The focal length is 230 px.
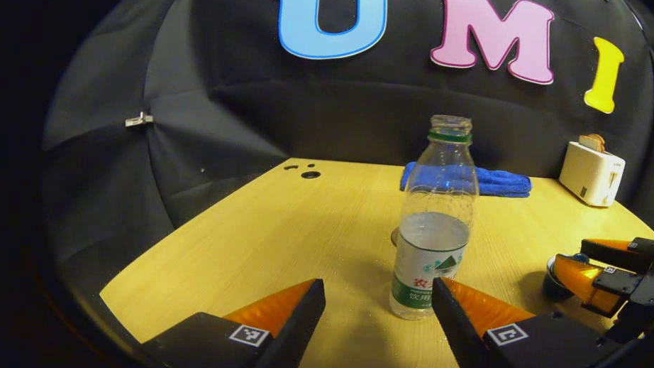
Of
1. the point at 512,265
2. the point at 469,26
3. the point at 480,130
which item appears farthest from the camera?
the point at 480,130

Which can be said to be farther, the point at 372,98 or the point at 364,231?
the point at 372,98

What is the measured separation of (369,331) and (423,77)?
559 mm

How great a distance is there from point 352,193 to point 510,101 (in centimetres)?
48.5

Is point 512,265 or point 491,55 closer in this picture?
point 512,265

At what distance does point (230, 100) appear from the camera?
24.06 inches

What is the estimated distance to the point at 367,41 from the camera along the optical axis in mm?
428

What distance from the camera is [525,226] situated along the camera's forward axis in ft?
0.97

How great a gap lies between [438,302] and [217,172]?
0.70m

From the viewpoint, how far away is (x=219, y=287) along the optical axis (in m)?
0.25

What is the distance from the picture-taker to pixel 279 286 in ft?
0.84

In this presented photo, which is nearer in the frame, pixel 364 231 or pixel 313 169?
pixel 364 231

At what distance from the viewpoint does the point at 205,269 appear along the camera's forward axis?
281 mm

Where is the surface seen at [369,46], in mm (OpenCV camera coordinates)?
(83, -364, 433)

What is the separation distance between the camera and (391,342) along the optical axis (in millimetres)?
168

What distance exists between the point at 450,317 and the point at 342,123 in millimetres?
553

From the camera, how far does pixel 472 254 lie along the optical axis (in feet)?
0.88

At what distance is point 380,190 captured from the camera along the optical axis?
494 mm

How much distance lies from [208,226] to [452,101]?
0.62 metres

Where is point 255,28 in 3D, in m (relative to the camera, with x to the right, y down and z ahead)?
(-0.230, -0.477, 0.471)

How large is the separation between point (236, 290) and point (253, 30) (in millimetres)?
675

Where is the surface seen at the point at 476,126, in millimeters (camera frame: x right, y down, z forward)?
(374, -169, 468)

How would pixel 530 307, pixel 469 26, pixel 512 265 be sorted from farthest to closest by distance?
1. pixel 469 26
2. pixel 512 265
3. pixel 530 307
